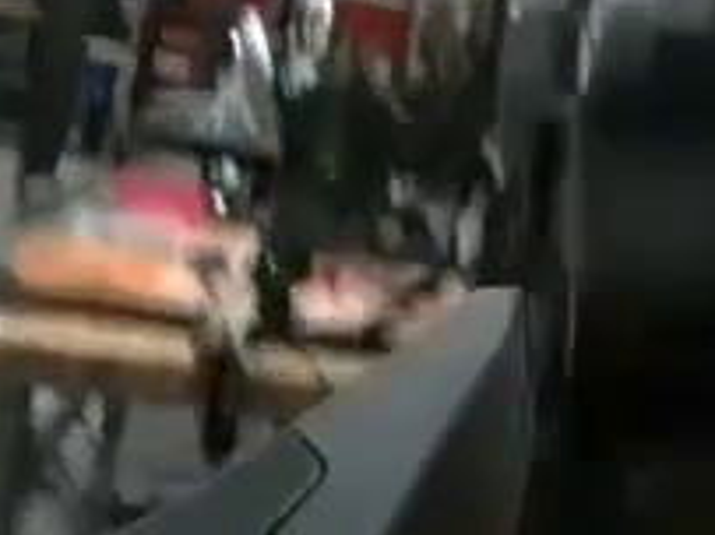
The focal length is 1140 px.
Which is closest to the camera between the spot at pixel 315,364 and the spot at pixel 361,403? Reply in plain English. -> That would be the spot at pixel 361,403.
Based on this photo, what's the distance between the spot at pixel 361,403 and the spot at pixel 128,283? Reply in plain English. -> Somewhere around 1.85 metres.
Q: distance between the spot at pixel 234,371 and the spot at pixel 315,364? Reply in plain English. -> ~0.11 metres
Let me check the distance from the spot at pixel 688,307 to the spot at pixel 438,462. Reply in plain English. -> I get 0.13 metres.
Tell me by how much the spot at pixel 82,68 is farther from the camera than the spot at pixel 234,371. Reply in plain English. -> It's 3.82 metres deeper.
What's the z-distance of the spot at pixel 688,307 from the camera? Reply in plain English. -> Close to 0.20 metres.
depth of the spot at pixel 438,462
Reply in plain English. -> Roughly 0.08 metres from the viewpoint.
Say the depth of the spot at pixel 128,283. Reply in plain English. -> That's 1.90 metres.
